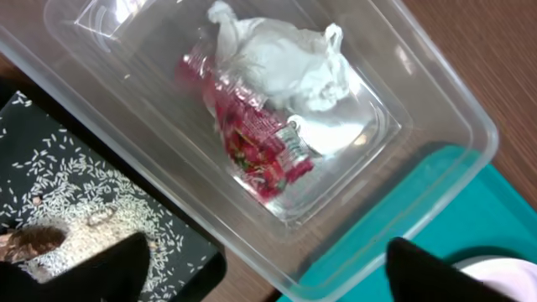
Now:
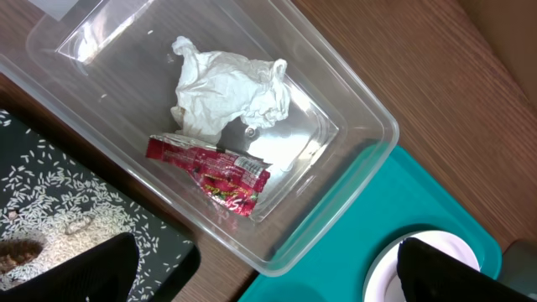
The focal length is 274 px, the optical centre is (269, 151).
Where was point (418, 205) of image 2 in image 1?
[492, 225]
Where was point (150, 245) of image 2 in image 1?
[174, 243]
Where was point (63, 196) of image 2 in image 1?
[85, 185]
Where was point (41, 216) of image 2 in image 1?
[64, 203]
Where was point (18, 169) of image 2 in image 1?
[40, 153]
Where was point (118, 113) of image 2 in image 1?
[143, 96]
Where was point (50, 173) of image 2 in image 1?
[72, 159]
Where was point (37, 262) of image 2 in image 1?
[61, 251]
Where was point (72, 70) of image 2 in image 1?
[93, 46]
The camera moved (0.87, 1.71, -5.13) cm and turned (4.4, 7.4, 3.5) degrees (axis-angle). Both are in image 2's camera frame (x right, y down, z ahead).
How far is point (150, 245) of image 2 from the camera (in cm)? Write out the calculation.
In image 1: (174, 243)
Lens distortion: small
Corrected for the turn = (174, 243) rotated by (-4.4, -7.4, -3.5) degrees = (136, 280)
Parallax in y = 280 - 245 = 35 px
Pixels from centre = 280 - 151 = 129 px
Depth = (focal length * move down - pixels from centre * move ahead) / parallax = (274 * 1.71 - 129 * (-5.13)) / 35 = (468.54 - (-661.77)) / 35 = 1130.31 / 35 = 32.3 cm
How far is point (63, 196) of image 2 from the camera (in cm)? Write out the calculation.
In image 1: (85, 185)
Lens distortion: small
Corrected for the turn = (85, 185) rotated by (-4.4, -7.4, -3.5) degrees = (28, 225)
Parallax in x = 28 - 63 = -35 px
Pixels from centre = 28 - 269 = -241 px
Depth = (focal length * move right - pixels from centre * move ahead) / parallax = (274 * 0.87 - (-241) * (-5.13)) / (-35) = (238.38 - 1236.33) / (-35) = -997.95 / (-35) = 28.5 cm
